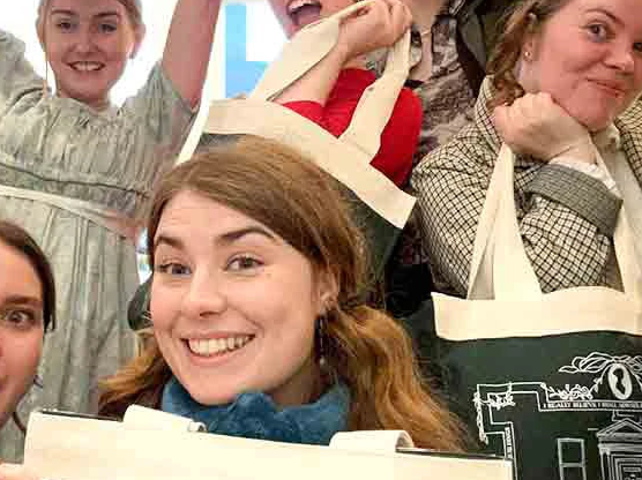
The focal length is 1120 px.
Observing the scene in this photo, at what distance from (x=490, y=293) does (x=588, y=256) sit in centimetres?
13

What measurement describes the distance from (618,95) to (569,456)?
554 millimetres

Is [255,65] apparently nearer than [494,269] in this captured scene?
No

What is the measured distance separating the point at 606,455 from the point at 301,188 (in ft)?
1.57

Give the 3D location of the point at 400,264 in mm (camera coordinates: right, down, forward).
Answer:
(120, 37, 1741)

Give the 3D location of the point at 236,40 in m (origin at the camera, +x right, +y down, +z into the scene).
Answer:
(-0.36, -0.85, 4.72)

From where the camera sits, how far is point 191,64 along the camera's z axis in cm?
201

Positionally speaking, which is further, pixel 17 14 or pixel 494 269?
pixel 17 14

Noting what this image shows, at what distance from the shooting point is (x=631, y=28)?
5.37 feet

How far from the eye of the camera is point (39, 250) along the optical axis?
1.63 m

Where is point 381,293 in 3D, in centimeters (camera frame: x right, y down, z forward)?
(9, 8, 163)

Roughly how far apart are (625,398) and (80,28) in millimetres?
1226

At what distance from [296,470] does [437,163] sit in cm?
75

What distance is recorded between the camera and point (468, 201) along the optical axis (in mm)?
1568

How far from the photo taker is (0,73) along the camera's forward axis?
2.01m

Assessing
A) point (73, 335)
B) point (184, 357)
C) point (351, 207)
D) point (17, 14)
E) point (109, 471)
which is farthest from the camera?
point (17, 14)

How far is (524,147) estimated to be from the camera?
62.3 inches

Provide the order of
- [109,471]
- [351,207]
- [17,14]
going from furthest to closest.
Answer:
[17,14]
[351,207]
[109,471]

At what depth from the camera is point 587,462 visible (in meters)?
1.36

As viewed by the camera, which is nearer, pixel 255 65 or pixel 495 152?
pixel 495 152

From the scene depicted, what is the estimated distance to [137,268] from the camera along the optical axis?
2041 mm

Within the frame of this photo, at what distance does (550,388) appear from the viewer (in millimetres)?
1361

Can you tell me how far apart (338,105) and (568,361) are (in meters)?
0.58
